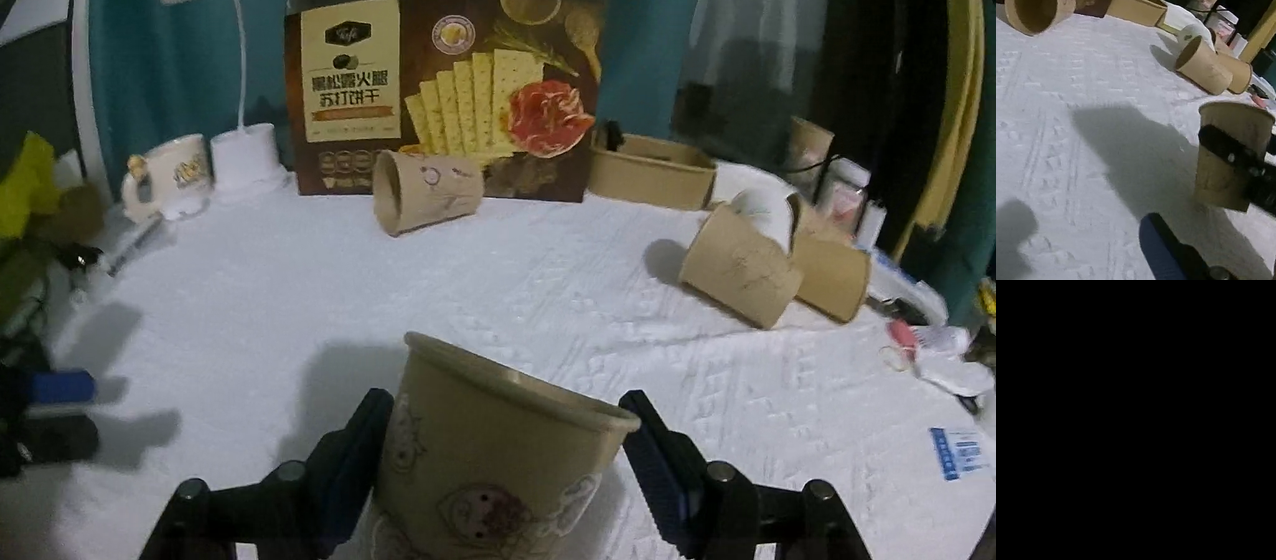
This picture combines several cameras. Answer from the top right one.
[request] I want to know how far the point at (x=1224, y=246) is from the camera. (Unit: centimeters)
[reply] 25.2 centimeters.
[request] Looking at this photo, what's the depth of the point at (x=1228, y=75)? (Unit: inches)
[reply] 18.0 inches.
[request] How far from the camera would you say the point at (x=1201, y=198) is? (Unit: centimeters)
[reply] 23.5 centimeters.
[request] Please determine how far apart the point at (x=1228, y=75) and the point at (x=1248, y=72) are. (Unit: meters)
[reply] 0.107 meters.
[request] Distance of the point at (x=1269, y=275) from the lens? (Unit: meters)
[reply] 0.267 meters.
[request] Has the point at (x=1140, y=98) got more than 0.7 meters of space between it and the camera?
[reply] No.
